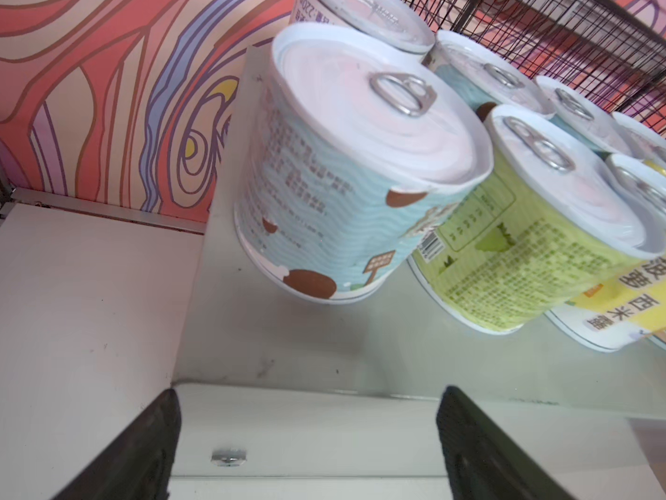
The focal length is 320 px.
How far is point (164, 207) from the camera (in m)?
0.540
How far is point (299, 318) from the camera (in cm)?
11.3
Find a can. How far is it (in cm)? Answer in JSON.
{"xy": [543, 231], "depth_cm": 11.2}
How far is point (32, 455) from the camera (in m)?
0.317
